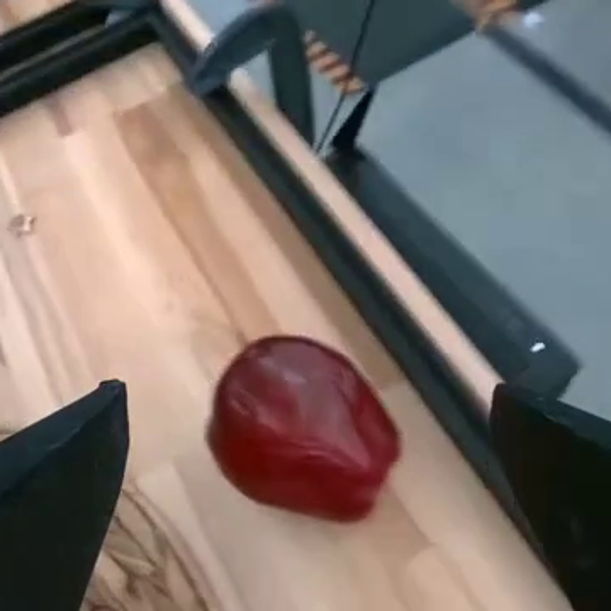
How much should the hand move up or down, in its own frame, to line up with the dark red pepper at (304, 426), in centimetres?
6.8 cm down
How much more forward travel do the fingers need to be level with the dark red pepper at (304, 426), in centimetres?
9.8 cm
